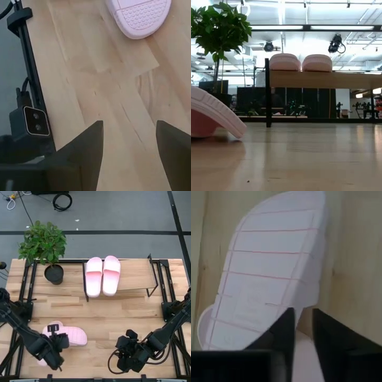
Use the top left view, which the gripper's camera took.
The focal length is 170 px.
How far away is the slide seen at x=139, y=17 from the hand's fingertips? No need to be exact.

About 8 inches.

